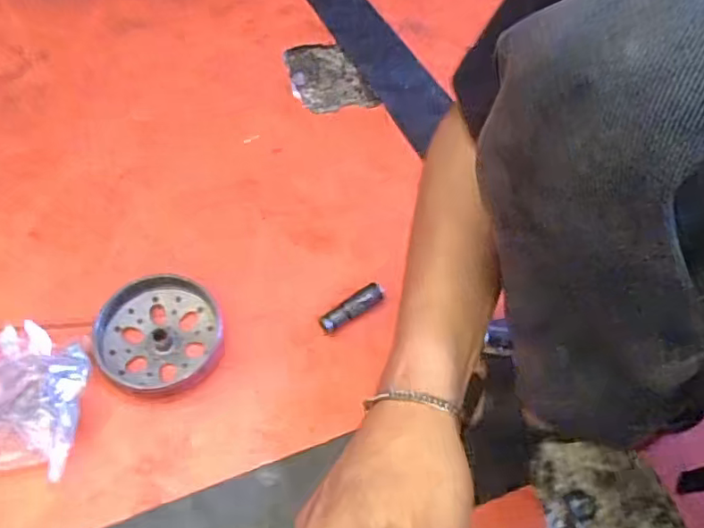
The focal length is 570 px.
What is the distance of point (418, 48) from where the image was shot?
0.92 meters

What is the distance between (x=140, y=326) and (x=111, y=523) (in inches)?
7.89

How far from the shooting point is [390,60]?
35.93 inches

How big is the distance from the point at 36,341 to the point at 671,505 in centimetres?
61.6

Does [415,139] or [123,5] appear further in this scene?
[123,5]

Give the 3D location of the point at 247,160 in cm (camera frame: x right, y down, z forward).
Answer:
(-14.8, -14.6, 77.7)

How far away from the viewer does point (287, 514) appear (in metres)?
0.52

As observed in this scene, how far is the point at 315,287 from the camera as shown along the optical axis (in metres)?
0.66

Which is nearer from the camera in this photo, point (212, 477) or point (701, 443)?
point (212, 477)

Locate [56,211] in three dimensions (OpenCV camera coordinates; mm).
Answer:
(-389, -70, 698)

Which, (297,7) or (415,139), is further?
(297,7)

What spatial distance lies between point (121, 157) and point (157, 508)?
48.1cm

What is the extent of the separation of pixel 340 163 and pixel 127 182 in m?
0.29

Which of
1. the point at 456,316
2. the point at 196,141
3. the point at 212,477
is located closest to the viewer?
the point at 456,316

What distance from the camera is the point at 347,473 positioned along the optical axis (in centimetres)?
25.9

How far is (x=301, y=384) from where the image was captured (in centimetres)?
59.2

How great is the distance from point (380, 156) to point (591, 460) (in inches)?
16.96

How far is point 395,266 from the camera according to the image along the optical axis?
66.4 centimetres

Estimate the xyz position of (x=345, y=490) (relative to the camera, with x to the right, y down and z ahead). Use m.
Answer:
(-0.004, 0.099, 0.253)

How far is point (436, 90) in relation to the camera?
0.85 metres

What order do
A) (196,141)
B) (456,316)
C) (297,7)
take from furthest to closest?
(297,7)
(196,141)
(456,316)

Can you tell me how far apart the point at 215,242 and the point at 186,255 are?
39 mm

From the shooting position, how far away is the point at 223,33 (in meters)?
0.95
